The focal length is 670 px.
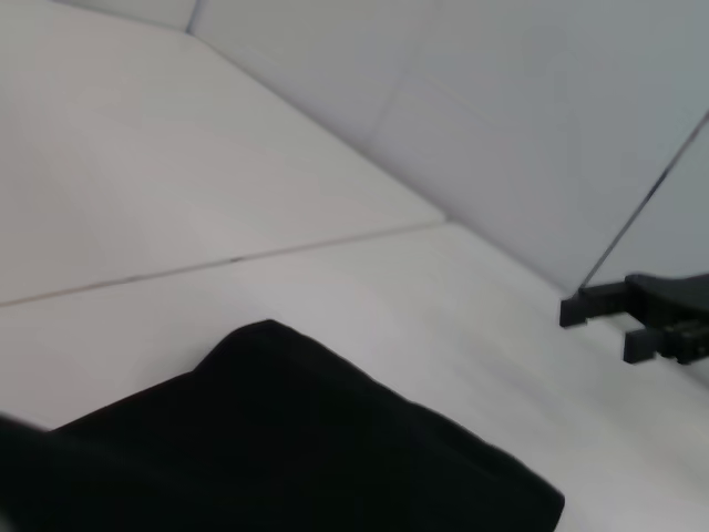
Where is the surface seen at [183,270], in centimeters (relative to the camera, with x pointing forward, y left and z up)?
(50.9, 12.3, -0.1)

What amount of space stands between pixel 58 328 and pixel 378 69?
677mm

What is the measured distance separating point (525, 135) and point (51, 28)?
597 mm

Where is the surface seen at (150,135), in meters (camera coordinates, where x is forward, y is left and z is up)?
(0.690, 0.200, 0.137)

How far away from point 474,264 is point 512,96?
0.729ft

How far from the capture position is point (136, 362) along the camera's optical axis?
40.0 cm

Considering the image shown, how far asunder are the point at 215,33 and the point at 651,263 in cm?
74.5

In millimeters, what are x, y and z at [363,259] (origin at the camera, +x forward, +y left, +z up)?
(681, -17, 10)

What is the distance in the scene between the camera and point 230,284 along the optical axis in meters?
0.52

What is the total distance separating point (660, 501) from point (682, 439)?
142 mm

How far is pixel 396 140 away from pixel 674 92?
35.8 centimetres

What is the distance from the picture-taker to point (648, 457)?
1.945 feet

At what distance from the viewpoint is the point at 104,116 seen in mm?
678

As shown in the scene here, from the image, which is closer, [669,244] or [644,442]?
[644,442]

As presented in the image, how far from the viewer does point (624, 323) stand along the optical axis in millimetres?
843

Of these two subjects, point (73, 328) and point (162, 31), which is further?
point (162, 31)

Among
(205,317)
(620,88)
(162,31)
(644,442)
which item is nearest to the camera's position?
(205,317)

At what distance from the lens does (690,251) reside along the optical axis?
0.78 meters

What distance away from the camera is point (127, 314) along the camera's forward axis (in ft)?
1.43

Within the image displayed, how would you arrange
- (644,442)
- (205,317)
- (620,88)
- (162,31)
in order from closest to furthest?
(205,317)
(644,442)
(620,88)
(162,31)

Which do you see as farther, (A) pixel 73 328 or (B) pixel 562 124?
(B) pixel 562 124

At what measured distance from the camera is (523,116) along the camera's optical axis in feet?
2.81

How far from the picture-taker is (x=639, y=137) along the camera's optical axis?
787mm
